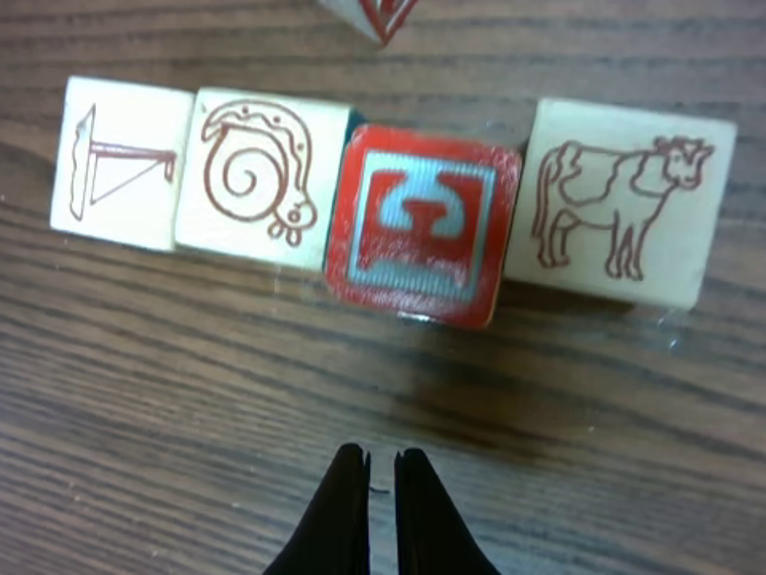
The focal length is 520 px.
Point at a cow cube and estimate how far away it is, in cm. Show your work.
Position in the image: (631, 202)
Endpoints: (522, 181), (717, 220)
Size in the image = √((717 - 522)² + (220 - 181)²) = 199 px
Actual size ≈ 3.0 cm
Depth = focal length · actual size / size in the image = 520 · 3.0 / 199 = 7.8 cm
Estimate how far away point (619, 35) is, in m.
0.107
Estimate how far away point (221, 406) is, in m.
0.130
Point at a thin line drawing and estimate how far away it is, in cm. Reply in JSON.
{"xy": [123, 160], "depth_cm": 9.8}
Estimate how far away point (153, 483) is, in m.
0.135
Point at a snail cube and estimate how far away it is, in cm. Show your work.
Position in the image: (262, 173)
Endpoints: (246, 256), (278, 97)
Size in the image = √((278 - 246)² + (256 - 97)²) = 162 px
Actual size ≈ 2.9 cm
Depth = focal length · actual size / size in the image = 520 · 2.9 / 162 = 9.3 cm
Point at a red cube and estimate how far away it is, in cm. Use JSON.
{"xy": [415, 224], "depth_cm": 8.7}
